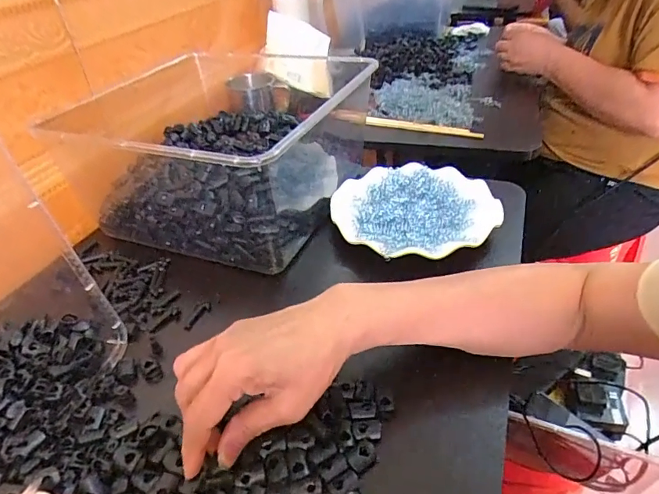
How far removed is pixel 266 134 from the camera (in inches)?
23.71

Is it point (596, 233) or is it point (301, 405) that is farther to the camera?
point (596, 233)

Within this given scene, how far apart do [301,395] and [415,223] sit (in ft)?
0.81

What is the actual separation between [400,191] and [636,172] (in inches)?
21.35

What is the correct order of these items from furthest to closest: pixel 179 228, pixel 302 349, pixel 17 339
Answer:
pixel 179 228
pixel 17 339
pixel 302 349

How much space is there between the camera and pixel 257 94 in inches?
29.65

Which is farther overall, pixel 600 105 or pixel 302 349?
pixel 600 105

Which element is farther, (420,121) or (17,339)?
(420,121)

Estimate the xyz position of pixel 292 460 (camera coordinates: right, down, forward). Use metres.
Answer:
(-0.025, 0.144, 0.304)

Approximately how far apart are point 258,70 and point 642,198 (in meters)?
0.75

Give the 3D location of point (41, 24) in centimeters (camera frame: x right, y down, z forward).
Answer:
(-30.4, -23.5, 48.1)

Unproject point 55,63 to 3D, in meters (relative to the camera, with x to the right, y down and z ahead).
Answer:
(-0.302, -0.202, 0.502)

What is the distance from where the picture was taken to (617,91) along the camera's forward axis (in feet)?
2.38

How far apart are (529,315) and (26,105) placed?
531mm

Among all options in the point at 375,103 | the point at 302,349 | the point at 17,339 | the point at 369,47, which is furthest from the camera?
the point at 369,47

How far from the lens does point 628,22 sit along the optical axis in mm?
709

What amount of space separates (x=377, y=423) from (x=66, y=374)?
0.818 feet

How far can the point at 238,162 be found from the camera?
14.48 inches

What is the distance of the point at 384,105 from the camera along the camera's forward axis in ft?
2.67

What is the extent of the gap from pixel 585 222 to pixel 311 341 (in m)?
0.78

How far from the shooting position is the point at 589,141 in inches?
33.06

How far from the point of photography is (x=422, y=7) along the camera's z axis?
124.9 cm

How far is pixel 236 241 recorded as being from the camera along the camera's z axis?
0.46 meters
